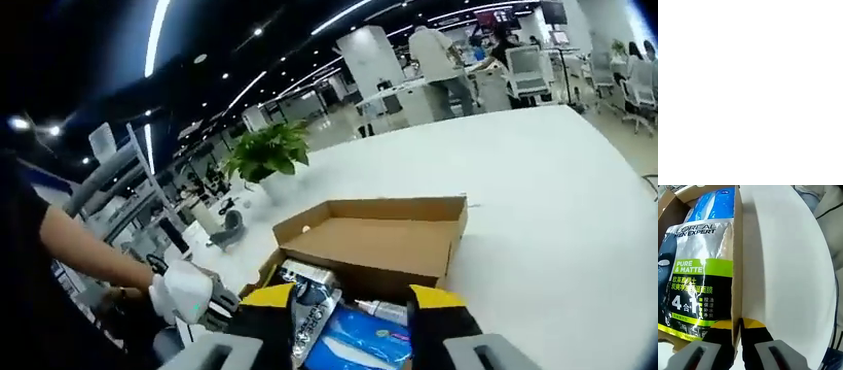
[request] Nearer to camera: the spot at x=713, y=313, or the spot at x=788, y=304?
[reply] The spot at x=713, y=313.
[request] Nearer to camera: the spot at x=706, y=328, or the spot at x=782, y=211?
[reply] The spot at x=706, y=328.
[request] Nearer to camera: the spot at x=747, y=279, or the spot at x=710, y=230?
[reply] The spot at x=710, y=230.
